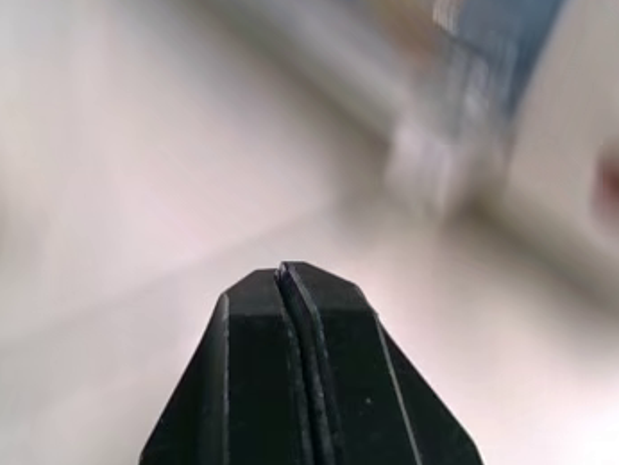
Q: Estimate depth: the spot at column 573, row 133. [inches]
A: roughly 6.6 inches
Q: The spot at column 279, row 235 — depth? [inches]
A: roughly 7.5 inches
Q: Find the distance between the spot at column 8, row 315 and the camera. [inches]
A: roughly 6.3 inches
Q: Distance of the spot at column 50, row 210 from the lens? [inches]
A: roughly 7.2 inches
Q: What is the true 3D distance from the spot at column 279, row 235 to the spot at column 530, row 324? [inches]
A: roughly 2.7 inches
